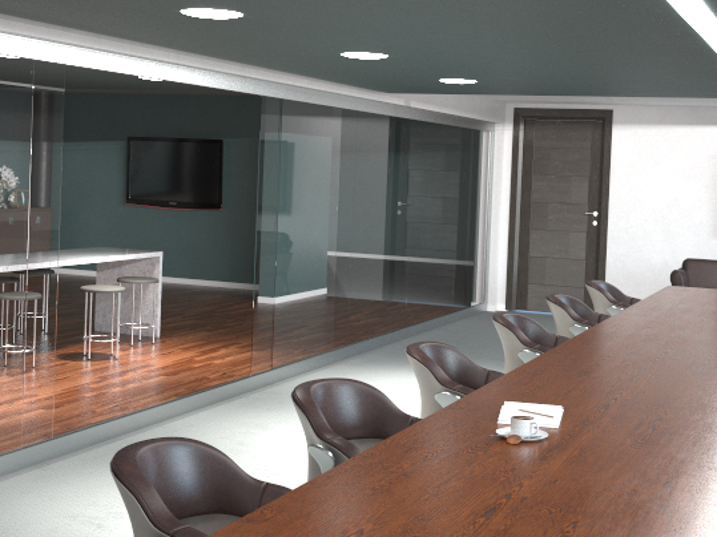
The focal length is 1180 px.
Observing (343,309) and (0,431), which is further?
(343,309)

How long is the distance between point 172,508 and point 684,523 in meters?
1.19

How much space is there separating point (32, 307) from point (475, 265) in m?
7.01

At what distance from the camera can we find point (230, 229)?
1366 centimetres

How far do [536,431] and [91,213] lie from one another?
11.8 meters

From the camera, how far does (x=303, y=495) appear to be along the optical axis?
8.76 ft

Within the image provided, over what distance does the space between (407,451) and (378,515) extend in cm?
58

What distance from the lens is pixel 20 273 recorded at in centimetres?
539

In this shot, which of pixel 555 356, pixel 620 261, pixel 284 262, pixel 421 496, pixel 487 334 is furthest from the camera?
pixel 620 261

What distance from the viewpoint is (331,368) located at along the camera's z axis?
850 cm

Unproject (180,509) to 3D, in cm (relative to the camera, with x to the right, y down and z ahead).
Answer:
(-43, 58, 290)

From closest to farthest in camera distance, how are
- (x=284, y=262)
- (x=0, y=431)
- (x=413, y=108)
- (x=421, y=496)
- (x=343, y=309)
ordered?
(x=421, y=496)
(x=0, y=431)
(x=284, y=262)
(x=343, y=309)
(x=413, y=108)

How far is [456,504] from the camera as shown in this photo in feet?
8.67

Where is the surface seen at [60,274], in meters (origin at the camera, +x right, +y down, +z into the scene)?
(-3.64, 0.07, 14.49)

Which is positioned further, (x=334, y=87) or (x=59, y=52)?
(x=334, y=87)

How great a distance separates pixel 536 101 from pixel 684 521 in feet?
31.6

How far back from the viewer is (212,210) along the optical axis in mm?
13745

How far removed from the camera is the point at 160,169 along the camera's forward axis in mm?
13874

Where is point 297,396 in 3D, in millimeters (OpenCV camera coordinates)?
(-186, 389, 3619)

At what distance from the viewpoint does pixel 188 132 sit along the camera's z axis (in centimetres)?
1380

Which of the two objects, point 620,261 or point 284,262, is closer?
point 284,262

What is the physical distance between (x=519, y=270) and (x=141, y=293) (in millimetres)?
4553

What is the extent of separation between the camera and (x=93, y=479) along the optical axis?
5.37 metres
